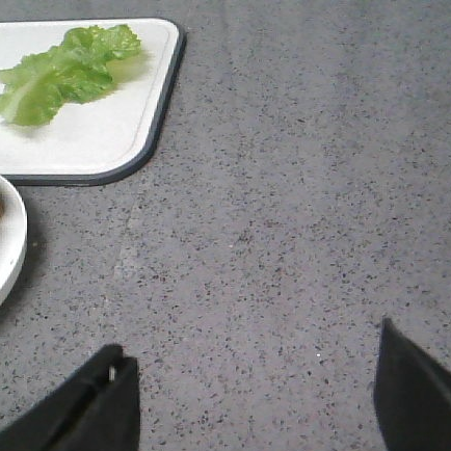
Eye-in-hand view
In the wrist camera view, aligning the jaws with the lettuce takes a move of 162 mm to the left and 47 mm up.
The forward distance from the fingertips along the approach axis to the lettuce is 379 mm.
